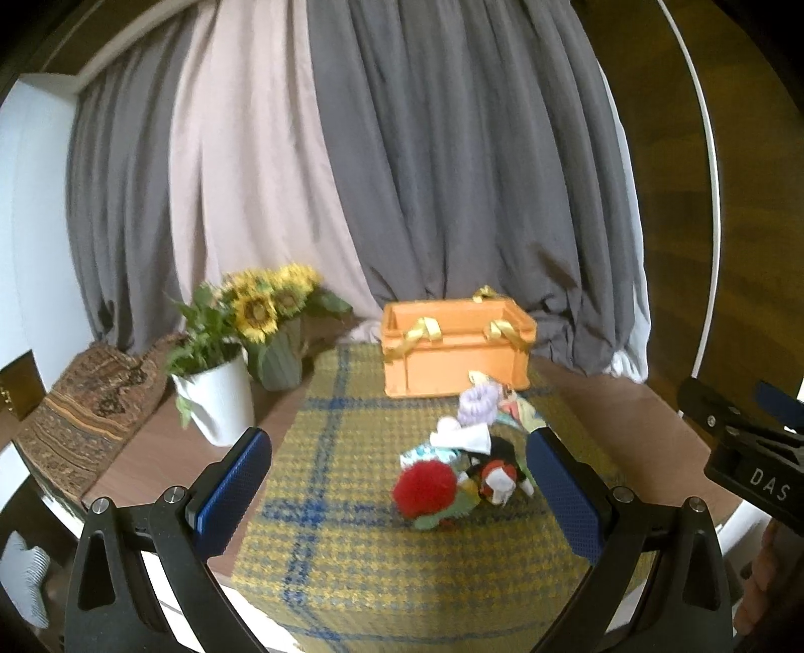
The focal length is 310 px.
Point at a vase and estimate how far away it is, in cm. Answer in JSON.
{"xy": [219, 393], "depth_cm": 42.6}
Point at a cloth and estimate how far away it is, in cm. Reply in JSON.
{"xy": [252, 184], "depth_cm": 61.0}
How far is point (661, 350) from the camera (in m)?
0.49
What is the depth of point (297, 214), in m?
0.65
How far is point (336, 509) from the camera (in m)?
0.35
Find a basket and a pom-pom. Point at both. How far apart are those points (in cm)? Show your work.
Basket: at (436, 341), depth ≈ 54.0 cm
Pom-pom: at (425, 488), depth ≈ 31.5 cm
Gap across the image ≈ 16.8 cm
Depth gap = 54.0 - 31.5 = 22.5 cm
Straight-line distance = sqrt(gap across the image^2 + depth gap^2) = sqrt(16.8^2 + 22.5^2) = 28.1 cm
